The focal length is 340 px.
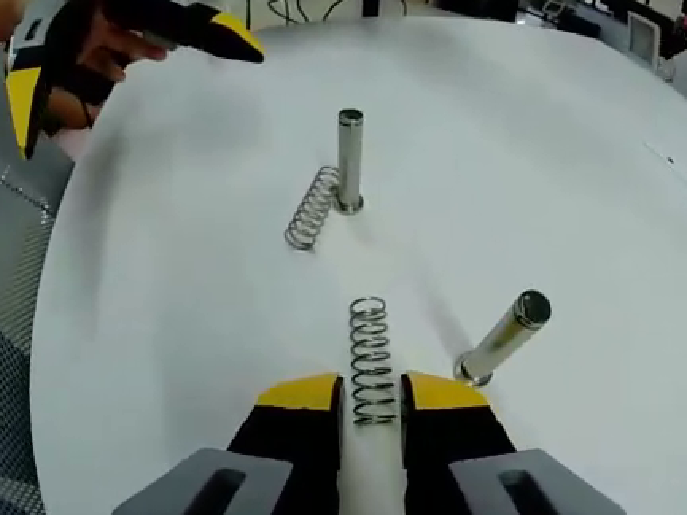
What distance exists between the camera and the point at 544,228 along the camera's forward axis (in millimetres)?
178

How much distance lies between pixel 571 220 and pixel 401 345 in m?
0.14

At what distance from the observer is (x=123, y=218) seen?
7.24 inches

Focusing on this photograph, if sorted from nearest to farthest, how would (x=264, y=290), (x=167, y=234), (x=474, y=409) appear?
(x=474, y=409) → (x=264, y=290) → (x=167, y=234)

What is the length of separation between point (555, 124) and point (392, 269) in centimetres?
24.5

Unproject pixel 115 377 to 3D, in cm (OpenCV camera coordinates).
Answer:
(-10.5, 5.8, 12.3)

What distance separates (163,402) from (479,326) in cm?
14.2

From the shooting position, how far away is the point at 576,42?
566 millimetres

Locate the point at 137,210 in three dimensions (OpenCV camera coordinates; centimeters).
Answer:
(-13.4, -2.7, 18.8)

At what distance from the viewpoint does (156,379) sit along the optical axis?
12.5cm

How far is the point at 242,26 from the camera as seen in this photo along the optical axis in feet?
0.61

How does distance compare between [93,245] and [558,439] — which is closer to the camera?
[558,439]

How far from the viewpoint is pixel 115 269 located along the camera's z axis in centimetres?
16.0

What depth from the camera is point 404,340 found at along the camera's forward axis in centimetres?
13.9

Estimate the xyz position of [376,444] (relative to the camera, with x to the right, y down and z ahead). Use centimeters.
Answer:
(1.1, 7.1, 11.3)

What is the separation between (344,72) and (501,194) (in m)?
0.22

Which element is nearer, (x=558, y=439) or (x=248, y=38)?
(x=558, y=439)

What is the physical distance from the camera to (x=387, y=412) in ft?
0.39

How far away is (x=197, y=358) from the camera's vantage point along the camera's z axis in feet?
0.43

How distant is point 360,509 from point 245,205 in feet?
0.54

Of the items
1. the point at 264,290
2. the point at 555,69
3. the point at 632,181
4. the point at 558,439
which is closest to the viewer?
the point at 558,439

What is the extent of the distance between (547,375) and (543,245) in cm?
7.9

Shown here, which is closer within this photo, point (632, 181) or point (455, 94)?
point (632, 181)
